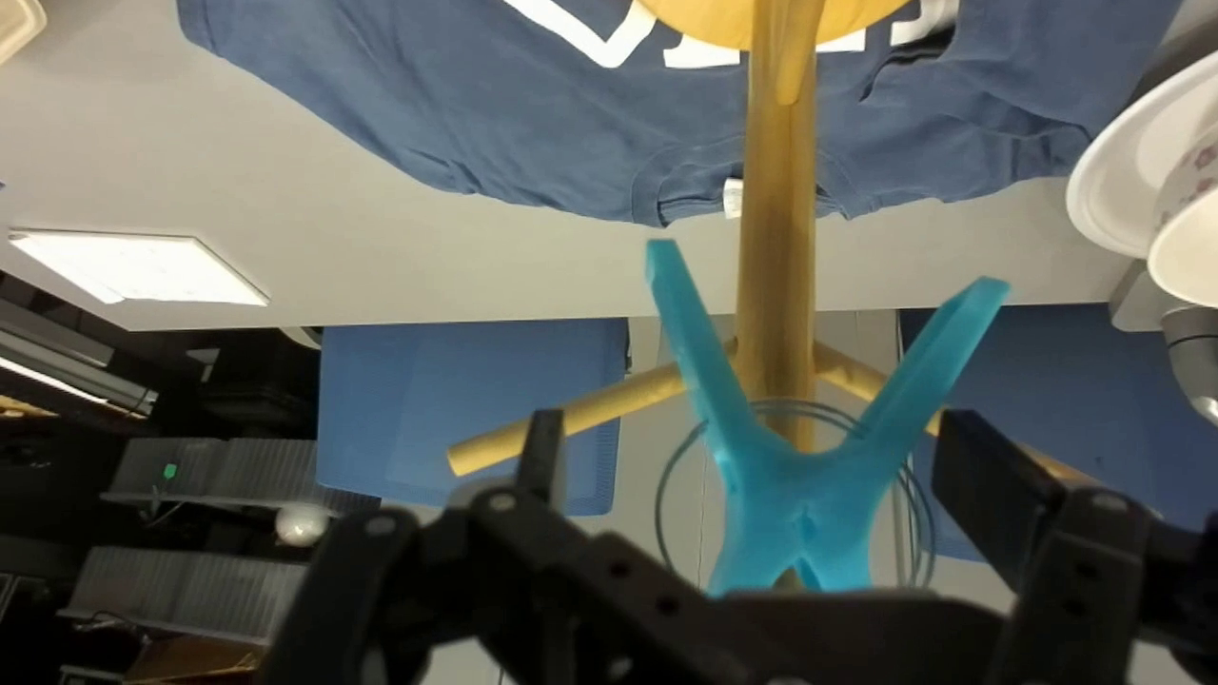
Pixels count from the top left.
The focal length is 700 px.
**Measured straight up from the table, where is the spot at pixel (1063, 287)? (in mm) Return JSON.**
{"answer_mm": 0}

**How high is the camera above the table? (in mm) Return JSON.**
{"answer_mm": 313}

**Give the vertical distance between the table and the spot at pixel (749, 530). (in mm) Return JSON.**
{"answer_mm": 287}

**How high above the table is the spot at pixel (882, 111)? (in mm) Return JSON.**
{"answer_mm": 17}

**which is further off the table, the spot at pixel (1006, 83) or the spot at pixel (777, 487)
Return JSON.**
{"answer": "spot at pixel (777, 487)"}

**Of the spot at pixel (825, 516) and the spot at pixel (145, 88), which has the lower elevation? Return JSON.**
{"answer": "spot at pixel (145, 88)"}

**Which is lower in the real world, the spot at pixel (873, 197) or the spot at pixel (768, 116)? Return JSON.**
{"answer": "spot at pixel (873, 197)"}

